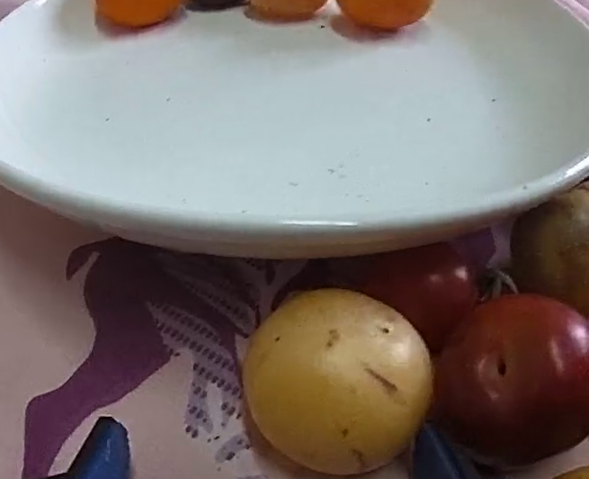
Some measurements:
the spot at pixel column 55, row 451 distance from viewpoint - 12 centimetres.
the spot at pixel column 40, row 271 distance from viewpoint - 16 centimetres.
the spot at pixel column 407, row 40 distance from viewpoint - 24 centimetres.
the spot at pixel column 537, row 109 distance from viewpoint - 19 centimetres.
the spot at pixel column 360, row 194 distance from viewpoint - 16 centimetres.
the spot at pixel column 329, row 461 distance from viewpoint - 11 centimetres.
